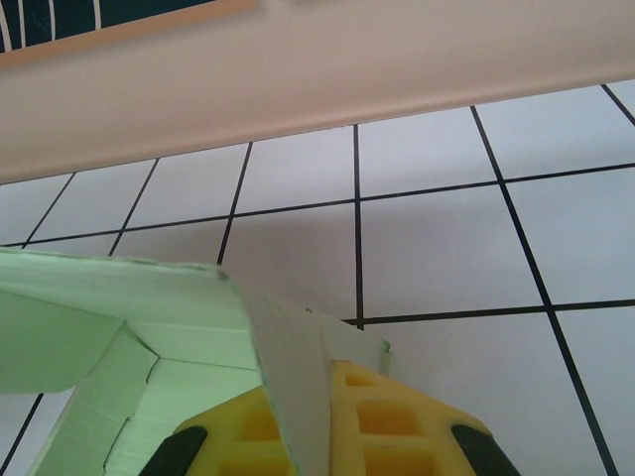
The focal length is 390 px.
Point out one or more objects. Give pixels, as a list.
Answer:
- paper box (130,317)

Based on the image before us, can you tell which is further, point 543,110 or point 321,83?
point 321,83

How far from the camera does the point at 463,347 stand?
7.94 inches

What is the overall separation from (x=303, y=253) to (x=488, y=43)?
23.8 centimetres

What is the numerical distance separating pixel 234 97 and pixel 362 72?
124 millimetres

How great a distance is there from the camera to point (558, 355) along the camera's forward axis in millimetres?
189

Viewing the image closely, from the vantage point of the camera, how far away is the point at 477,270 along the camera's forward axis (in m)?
0.23

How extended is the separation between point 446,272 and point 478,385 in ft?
0.22

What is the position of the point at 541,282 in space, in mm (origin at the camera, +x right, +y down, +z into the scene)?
(124, 22, 215)

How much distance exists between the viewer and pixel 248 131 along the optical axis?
396 mm

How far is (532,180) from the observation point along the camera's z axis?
26.3cm

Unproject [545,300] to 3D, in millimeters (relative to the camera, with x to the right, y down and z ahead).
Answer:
(122, 31, 208)

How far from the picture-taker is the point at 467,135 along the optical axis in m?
0.31

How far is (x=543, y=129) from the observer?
29.4 cm

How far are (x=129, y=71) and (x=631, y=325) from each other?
1.393 feet

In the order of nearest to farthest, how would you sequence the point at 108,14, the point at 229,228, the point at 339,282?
the point at 339,282 < the point at 229,228 < the point at 108,14

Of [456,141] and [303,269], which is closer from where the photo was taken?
[303,269]

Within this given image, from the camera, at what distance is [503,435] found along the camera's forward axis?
0.17 meters
